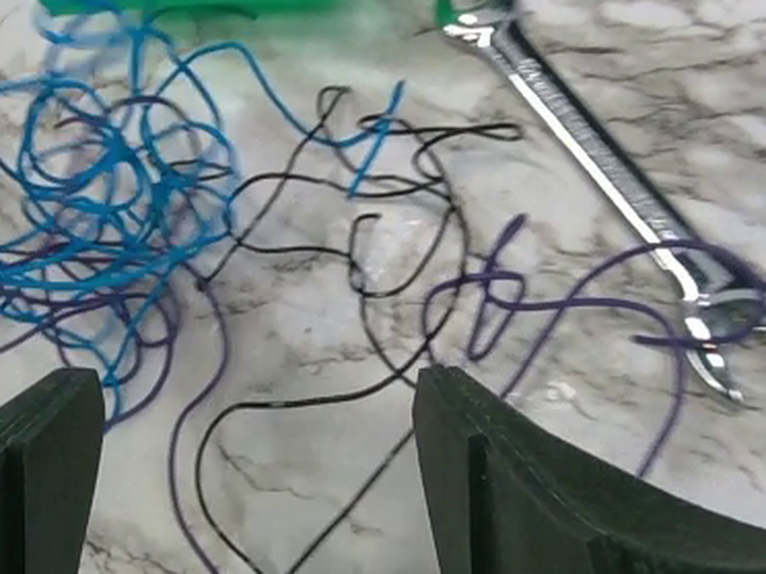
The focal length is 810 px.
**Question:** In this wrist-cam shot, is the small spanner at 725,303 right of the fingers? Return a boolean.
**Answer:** true

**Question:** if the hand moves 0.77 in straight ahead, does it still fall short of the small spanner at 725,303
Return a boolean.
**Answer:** true

